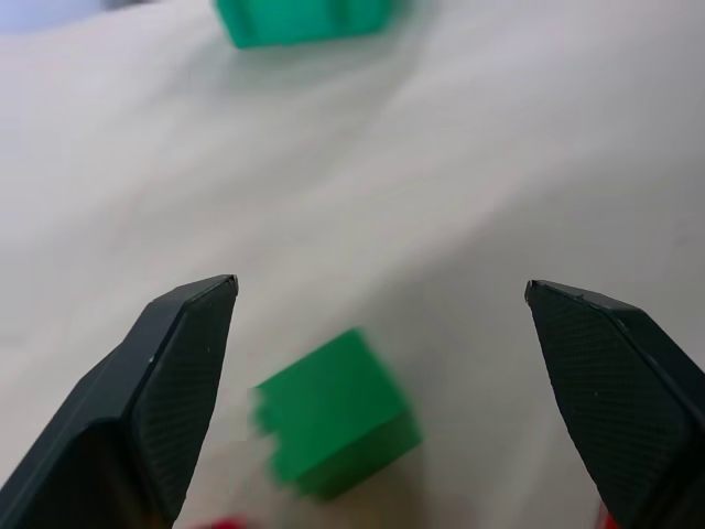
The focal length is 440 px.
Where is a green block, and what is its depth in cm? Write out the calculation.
Pixel: (336, 412)
Opposite edges: (273, 455), (393, 382)
Size in the image = sqrt((393 - 273)^2 + (455 - 382)^2) = 140 px
Real size: about 3.6 cm
Distance from the camera = focal length * real size / size in the image = 440 * 3.6 / 140 = 11.3 cm
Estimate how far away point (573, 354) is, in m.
0.084
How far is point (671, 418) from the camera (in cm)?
6.0
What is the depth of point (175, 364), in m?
0.066
